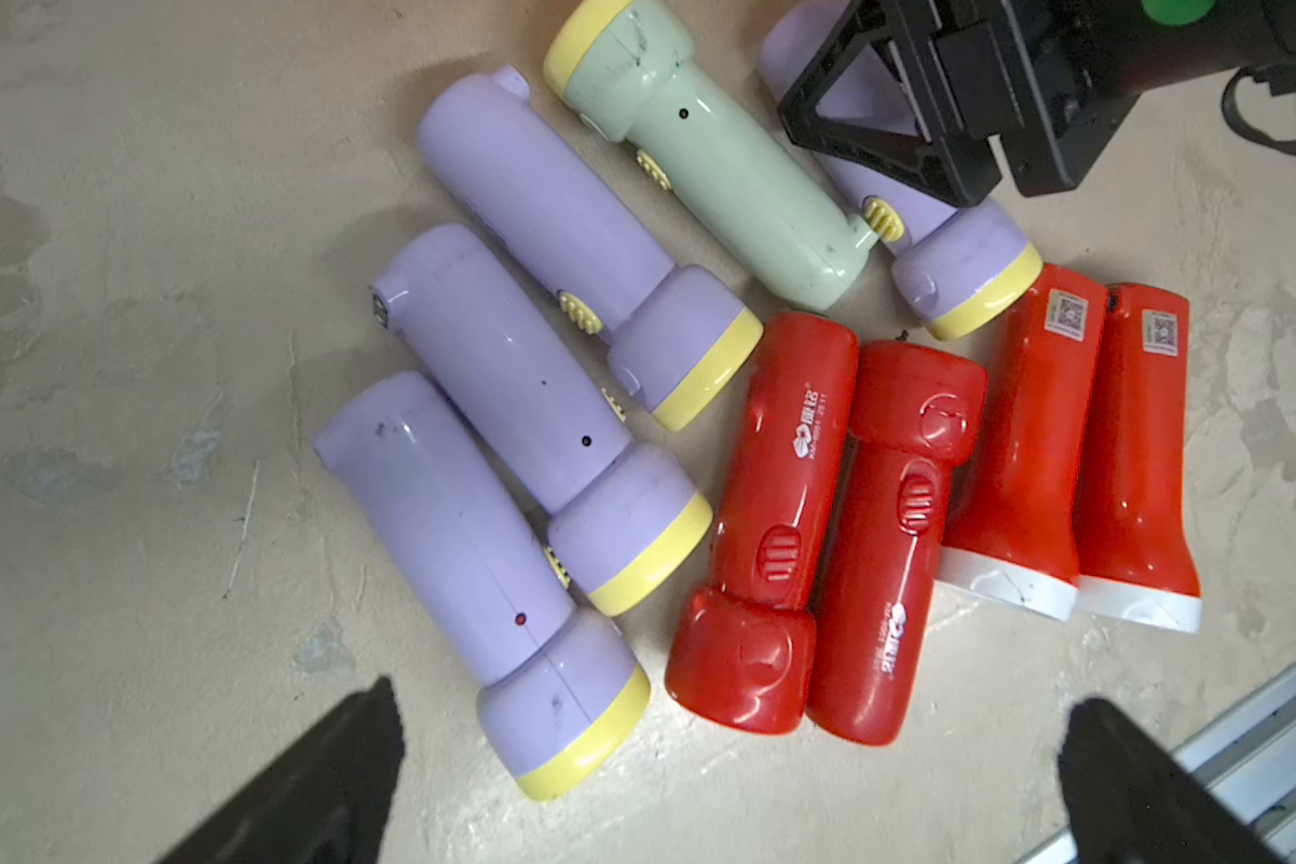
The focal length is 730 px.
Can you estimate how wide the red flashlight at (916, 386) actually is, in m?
approx. 0.033 m

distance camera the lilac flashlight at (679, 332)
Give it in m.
approx. 0.219 m

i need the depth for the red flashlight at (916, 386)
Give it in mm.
approx. 234 mm

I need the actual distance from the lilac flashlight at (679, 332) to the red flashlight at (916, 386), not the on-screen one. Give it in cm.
approx. 7.8 cm

